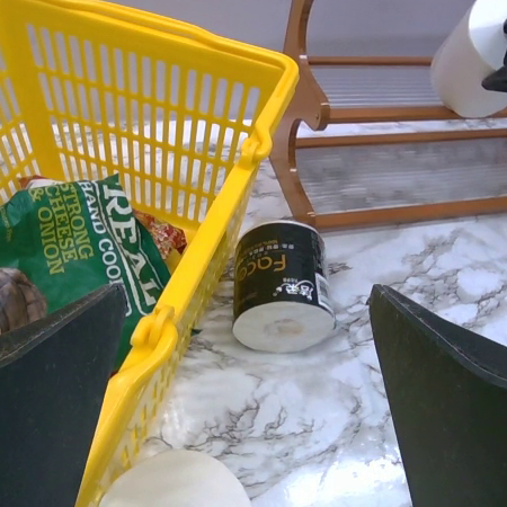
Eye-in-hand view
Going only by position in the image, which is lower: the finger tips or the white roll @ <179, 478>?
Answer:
the white roll @ <179, 478>
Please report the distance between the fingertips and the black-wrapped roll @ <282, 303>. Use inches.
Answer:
about 10.0 inches
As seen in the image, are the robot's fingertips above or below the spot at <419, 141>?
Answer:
below
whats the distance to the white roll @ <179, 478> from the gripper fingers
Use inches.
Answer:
about 8.1 inches
